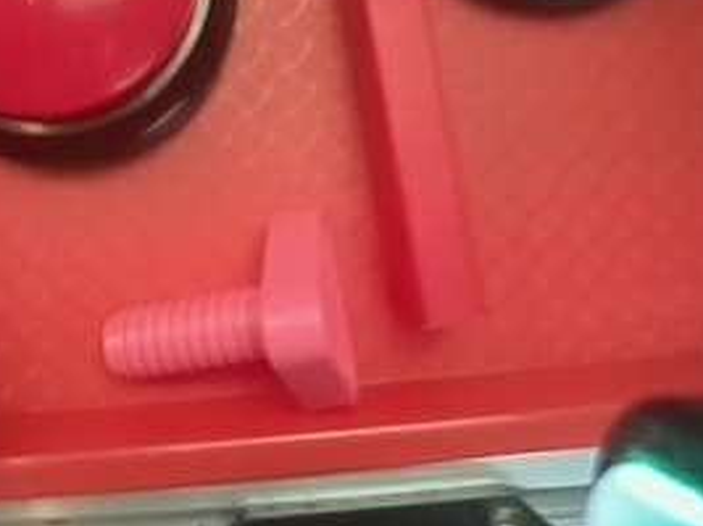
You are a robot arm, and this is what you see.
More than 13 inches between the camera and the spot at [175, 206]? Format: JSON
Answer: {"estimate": false}
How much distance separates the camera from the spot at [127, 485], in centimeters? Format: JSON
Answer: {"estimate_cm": 21.0}
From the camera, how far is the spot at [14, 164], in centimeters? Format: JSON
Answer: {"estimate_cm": 21.6}
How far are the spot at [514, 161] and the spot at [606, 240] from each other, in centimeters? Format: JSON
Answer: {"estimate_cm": 3.2}
